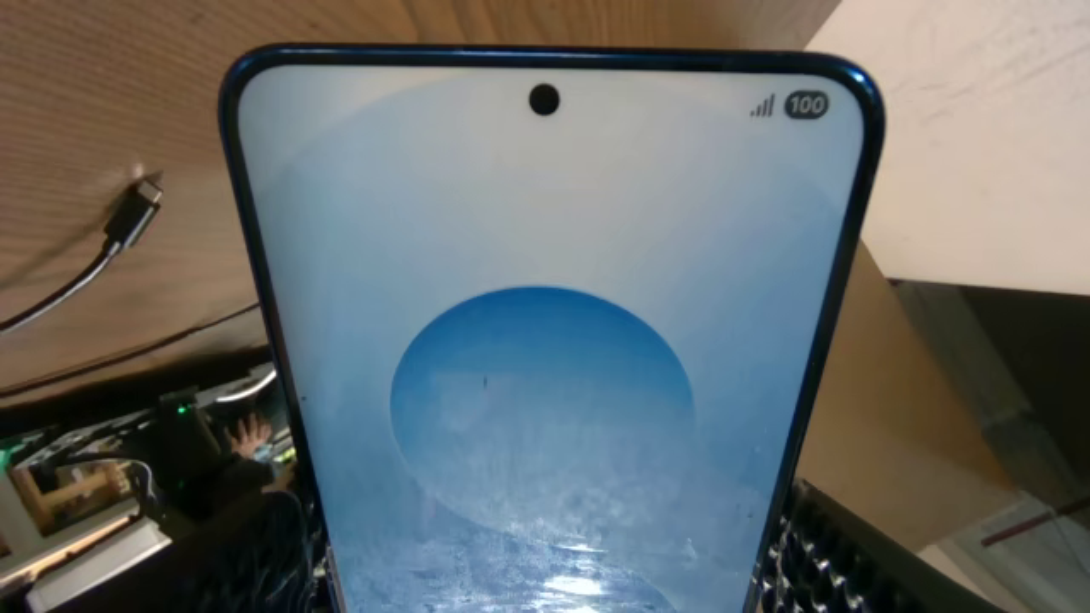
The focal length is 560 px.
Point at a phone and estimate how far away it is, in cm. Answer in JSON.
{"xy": [550, 222], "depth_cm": 7.1}
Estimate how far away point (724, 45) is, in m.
0.50
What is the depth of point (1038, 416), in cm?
79.1
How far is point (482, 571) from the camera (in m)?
0.10
